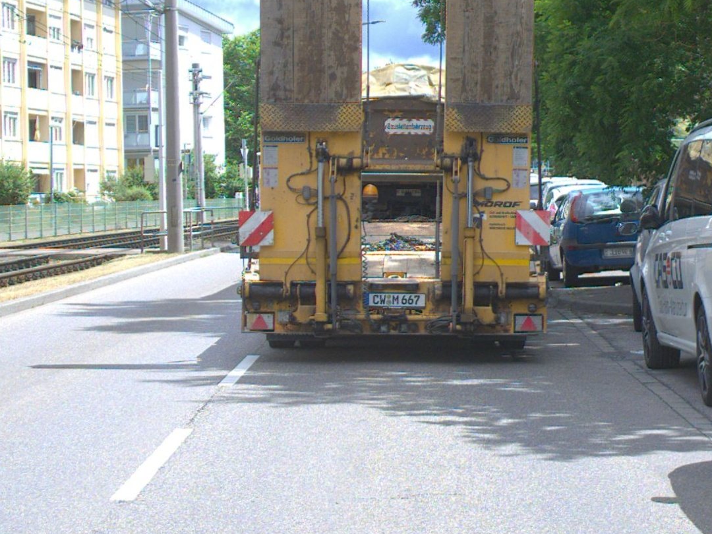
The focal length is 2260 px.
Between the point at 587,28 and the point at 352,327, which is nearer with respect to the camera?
the point at 352,327

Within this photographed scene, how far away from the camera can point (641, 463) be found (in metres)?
12.3

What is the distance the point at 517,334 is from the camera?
1839 centimetres

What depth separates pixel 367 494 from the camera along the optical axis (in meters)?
11.0

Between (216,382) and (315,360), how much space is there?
7.06ft

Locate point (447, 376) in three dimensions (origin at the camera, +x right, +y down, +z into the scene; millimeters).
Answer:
(720, 856, 17790)

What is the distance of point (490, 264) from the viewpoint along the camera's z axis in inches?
706

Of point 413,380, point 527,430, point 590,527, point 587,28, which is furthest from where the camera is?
point 587,28

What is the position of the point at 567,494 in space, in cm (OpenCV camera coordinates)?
(104, 112, 1116)

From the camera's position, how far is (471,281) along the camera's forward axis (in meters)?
18.2

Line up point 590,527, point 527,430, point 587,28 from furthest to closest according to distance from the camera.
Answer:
point 587,28 > point 527,430 > point 590,527

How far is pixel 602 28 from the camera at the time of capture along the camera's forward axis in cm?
2629

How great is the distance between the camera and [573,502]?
10.8 metres

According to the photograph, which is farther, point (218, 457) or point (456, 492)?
point (218, 457)

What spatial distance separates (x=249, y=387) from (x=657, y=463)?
5.01 metres

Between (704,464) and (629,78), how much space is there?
1368 centimetres

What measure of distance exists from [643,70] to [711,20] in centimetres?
129

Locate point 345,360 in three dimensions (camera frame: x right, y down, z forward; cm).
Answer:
(-9, 79, 1900)

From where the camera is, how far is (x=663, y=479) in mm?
11576

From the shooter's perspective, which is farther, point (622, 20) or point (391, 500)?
point (622, 20)

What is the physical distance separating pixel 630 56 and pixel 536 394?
973 cm

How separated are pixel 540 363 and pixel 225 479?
8140 millimetres

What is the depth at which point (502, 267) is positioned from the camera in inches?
715
